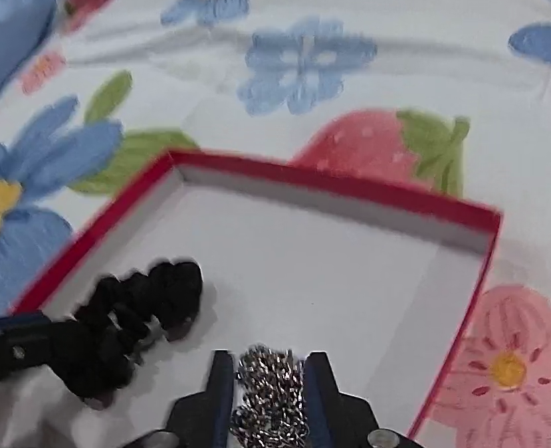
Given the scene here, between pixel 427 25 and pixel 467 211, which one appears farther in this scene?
pixel 427 25

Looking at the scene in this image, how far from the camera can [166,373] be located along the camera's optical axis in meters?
0.17

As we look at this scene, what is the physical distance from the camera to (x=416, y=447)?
0.236 feet

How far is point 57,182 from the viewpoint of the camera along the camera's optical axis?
0.30 metres

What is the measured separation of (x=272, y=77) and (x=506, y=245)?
222 millimetres

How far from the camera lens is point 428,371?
0.14 meters

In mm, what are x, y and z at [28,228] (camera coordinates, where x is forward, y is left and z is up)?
(275, 190, -1)

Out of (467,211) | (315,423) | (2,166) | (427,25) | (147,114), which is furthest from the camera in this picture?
(2,166)

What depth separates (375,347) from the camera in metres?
0.16

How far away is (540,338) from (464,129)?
0.394ft

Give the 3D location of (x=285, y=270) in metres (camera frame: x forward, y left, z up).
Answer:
(0.197, -0.005, -0.023)

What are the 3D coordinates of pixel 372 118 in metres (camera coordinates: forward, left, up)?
(0.240, -0.059, 0.065)

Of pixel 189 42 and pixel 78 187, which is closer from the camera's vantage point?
pixel 78 187

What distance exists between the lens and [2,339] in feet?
0.41

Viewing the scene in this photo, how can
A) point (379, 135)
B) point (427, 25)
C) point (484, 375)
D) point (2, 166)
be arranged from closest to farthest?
point (484, 375)
point (379, 135)
point (427, 25)
point (2, 166)

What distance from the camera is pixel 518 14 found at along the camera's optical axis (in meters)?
0.25

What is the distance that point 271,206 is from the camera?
0.760 ft

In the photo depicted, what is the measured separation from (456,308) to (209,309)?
0.375 feet

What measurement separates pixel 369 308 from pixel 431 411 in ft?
0.17

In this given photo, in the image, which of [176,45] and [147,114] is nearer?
[147,114]

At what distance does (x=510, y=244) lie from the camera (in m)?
0.17

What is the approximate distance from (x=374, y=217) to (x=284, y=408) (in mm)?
100

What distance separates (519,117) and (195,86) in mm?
254
